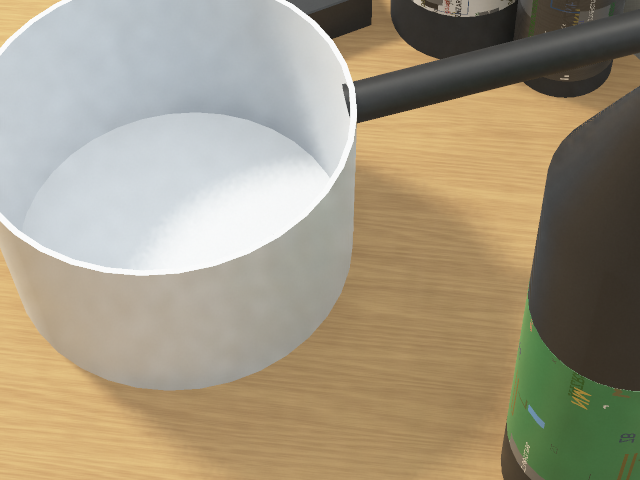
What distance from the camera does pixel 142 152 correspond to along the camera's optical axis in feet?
2.88

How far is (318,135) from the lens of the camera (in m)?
0.85

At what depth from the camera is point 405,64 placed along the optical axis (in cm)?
92.0

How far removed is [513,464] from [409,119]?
9.96 inches

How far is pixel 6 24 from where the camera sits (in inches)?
37.32

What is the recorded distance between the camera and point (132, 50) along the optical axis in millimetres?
847

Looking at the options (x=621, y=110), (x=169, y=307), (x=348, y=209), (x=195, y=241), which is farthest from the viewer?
(x=195, y=241)

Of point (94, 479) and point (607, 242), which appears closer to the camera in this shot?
point (607, 242)

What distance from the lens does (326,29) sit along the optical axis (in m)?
0.92

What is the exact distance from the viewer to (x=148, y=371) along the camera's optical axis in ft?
2.54

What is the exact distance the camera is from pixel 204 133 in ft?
2.91

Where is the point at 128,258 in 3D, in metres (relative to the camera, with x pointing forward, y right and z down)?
(0.835, -0.108, 0.010)

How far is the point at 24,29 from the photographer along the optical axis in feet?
2.58

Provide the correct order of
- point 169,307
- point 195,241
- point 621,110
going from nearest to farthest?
point 621,110, point 169,307, point 195,241

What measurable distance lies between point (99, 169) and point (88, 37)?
8.6 cm

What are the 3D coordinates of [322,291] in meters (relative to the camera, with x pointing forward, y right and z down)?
(0.786, 0.001, 0.027)

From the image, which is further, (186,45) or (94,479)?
(186,45)

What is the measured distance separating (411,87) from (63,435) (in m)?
0.26

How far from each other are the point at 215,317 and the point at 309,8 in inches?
10.01

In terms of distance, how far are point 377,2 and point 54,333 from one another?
1.042 feet

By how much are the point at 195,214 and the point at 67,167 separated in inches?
3.37

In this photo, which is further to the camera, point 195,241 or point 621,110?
point 195,241

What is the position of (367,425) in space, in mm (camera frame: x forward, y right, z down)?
(774, 25, 97)
